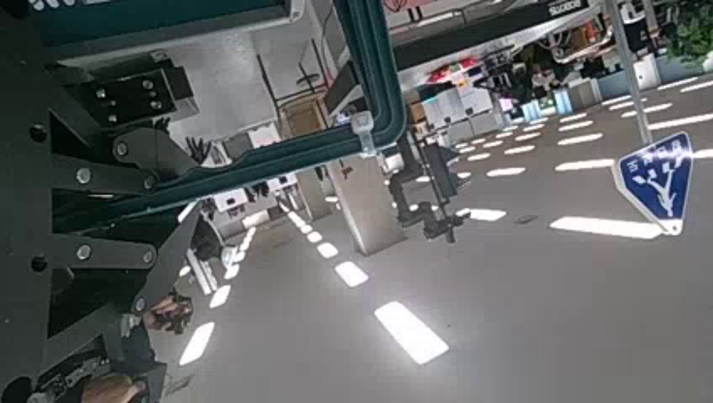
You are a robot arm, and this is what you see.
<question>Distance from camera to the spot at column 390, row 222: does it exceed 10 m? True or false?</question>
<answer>False</answer>
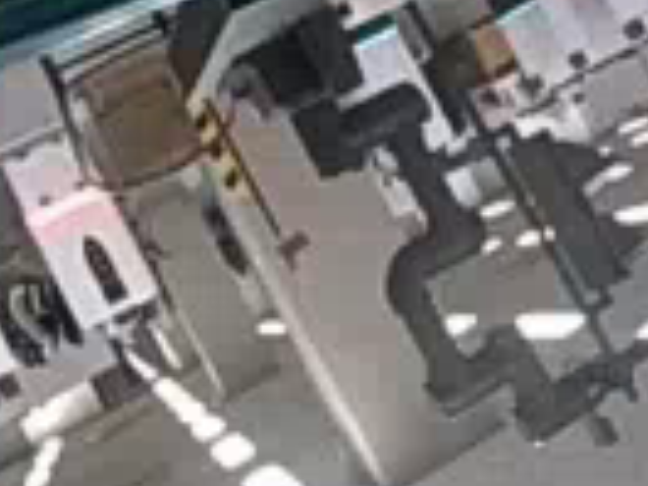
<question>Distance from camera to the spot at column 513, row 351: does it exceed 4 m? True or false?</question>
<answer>False</answer>
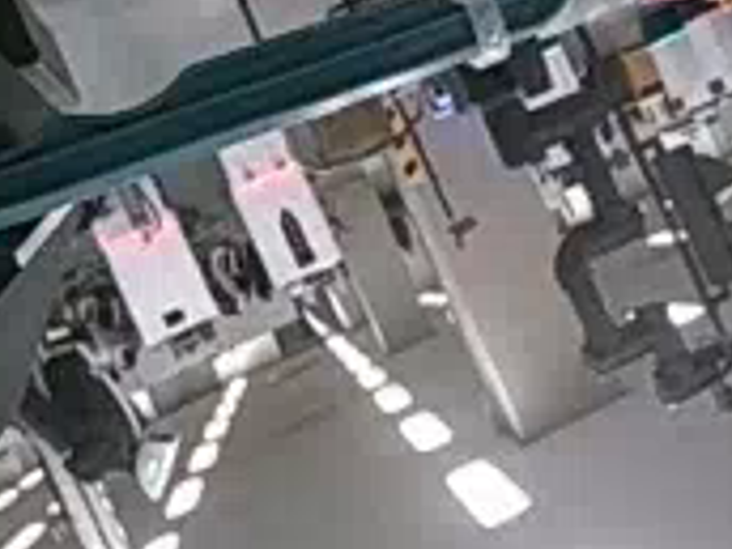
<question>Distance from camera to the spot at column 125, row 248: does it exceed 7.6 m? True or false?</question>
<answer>False</answer>
